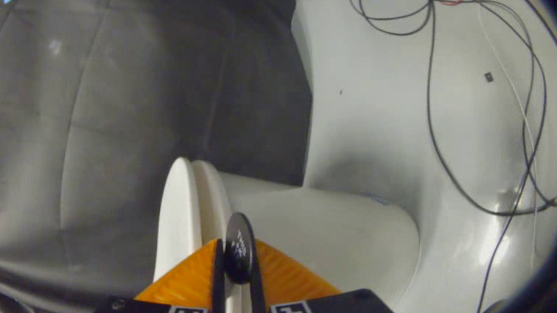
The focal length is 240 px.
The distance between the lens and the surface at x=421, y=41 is 13.9 in.
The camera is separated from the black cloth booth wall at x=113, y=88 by 16.4 in.
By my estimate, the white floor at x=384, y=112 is 17.5 in from the camera.
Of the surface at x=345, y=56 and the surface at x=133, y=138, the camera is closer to the surface at x=133, y=138.
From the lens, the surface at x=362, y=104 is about 19.7 in away.
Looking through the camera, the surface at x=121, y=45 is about 16.2 in away.
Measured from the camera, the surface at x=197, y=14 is 20.3 in away.
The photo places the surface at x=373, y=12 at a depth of 17.8 in.
